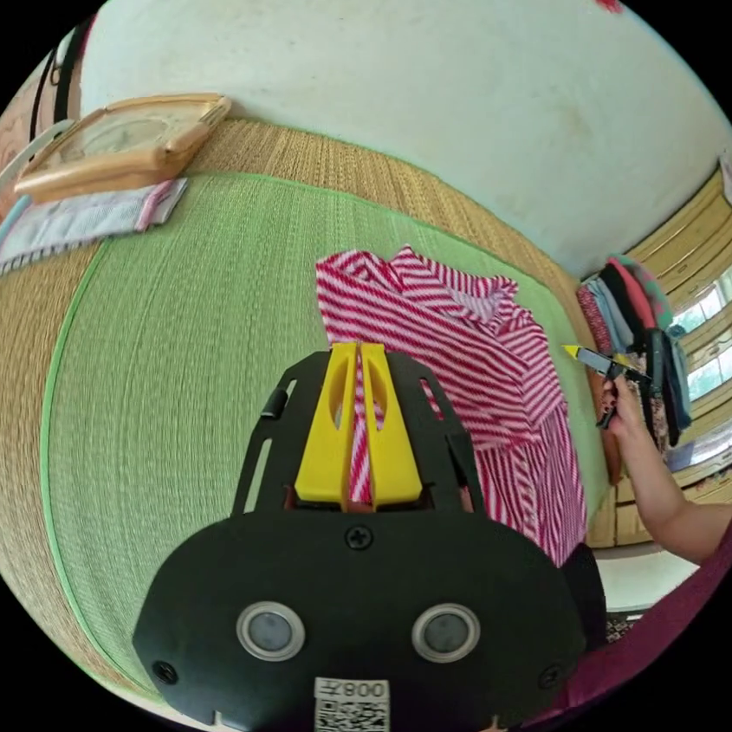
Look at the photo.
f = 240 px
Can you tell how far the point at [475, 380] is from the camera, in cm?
The camera is 38.9 centimeters from the point at [475, 380].

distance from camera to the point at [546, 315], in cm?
Looks like 68.4 centimeters.

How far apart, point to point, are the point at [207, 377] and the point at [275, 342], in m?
Best guess: 0.090 meters.

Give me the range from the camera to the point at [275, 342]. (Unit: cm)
I'd estimate 28.2 centimeters.

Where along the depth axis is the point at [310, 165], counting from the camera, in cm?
Around 43.2 centimeters.

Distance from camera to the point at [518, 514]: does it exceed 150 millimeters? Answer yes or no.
yes

